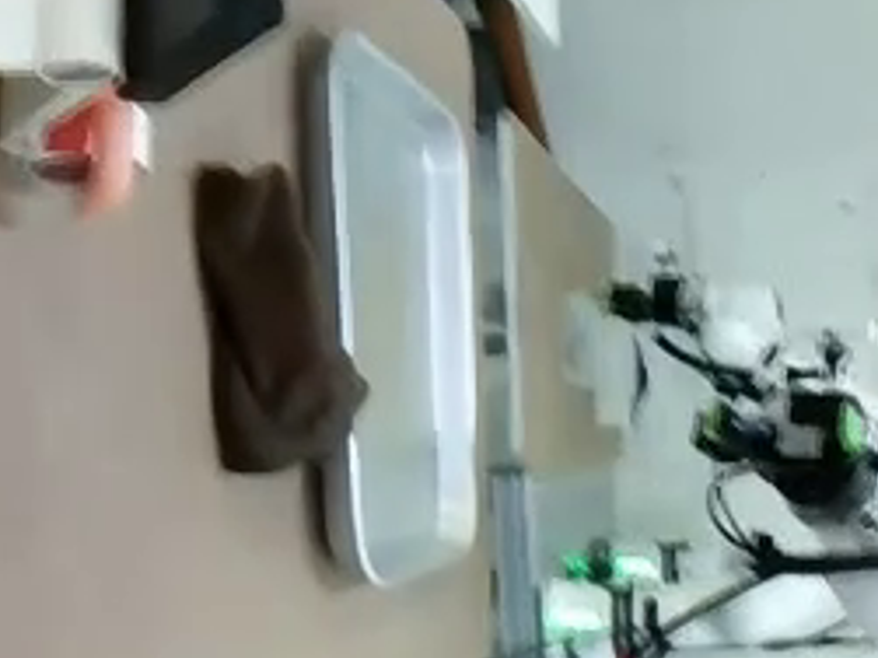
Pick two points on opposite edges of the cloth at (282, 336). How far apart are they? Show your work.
Physical size ≈ 15.5 cm
Edges: (265, 168), (296, 463)
Size in the image = √((296 - 265)² + (463 - 168)²) = 297 px
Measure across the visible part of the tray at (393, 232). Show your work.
Physical size ≈ 36.4 cm
Edges: (382, 52), (407, 580)
Size in the image = √((407 - 382)² + (580 - 52)²) = 529 px
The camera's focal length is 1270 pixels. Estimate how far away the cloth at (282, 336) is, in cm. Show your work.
Depth = focal length · physical size / size in the image = 1270 · 15.5 / 297 = 66.3 cm
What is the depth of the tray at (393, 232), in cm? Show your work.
Depth = focal length · physical size / size in the image = 1270 · 36.4 / 529 = 87.4 cm
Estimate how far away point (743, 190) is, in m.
3.894
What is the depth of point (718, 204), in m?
3.922
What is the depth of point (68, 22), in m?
0.367
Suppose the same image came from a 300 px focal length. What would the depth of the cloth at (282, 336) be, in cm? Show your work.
Depth = focal length · physical size / size in the image = 300 · 15.5 / 297 = 15.7 cm
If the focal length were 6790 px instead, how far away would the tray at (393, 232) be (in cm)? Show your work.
Depth = focal length · physical size / size in the image = 6790 · 36.4 / 529 = 467.2 cm
